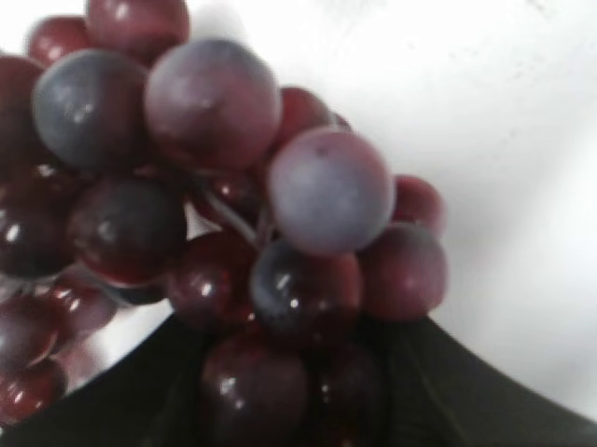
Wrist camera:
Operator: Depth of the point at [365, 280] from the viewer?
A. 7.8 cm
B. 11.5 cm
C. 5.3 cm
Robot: A. 7.8 cm
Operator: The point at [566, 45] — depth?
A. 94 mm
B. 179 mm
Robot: A. 94 mm
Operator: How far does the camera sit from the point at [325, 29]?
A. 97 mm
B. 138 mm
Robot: A. 97 mm
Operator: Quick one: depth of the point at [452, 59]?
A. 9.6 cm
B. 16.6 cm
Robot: A. 9.6 cm
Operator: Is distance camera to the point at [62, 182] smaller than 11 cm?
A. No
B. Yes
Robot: B. Yes
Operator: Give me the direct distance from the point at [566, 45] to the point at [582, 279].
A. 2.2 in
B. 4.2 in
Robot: A. 2.2 in
